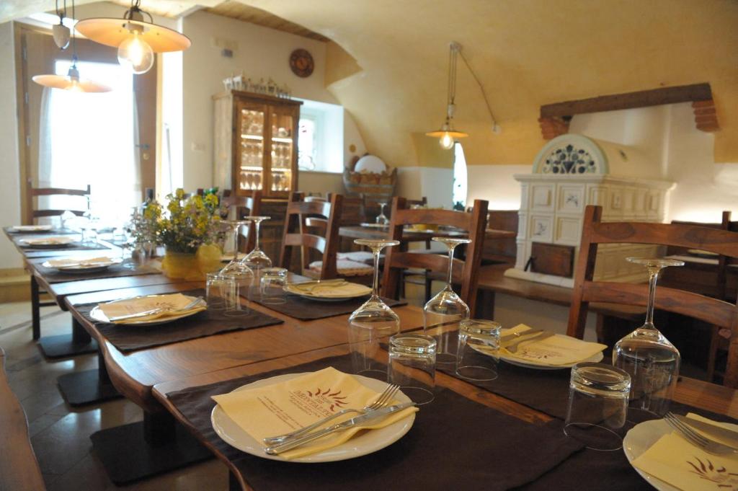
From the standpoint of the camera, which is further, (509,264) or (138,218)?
(509,264)

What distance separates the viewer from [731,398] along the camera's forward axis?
2.83 feet

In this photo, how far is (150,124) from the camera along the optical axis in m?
5.84

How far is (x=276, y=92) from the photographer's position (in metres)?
5.98

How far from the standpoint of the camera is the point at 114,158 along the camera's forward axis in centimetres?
561

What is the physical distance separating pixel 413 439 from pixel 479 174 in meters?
5.70

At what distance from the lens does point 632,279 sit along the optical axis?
3361 millimetres

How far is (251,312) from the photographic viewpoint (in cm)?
132

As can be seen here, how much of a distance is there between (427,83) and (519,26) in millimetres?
1481

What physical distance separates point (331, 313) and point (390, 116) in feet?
17.8

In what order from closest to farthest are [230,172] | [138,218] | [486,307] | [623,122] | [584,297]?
[584,297] < [138,218] < [486,307] < [623,122] < [230,172]

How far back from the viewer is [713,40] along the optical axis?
11.3 feet

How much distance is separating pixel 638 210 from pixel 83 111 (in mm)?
5442

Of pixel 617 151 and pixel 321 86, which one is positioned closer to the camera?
pixel 617 151

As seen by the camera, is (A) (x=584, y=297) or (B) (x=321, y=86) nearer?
(A) (x=584, y=297)

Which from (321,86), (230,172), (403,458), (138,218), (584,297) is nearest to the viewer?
(403,458)

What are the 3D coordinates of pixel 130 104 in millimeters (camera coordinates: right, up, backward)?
(-2757, 1635, -5695)

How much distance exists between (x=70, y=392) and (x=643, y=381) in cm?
263

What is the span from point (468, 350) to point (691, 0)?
348 cm

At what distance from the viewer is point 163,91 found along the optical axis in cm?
600

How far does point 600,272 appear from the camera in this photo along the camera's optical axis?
10.3ft

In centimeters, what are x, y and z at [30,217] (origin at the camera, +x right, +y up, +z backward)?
(-276, 23, -401)

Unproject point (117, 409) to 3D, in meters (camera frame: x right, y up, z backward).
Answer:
(-1.21, -0.79, -2.38)
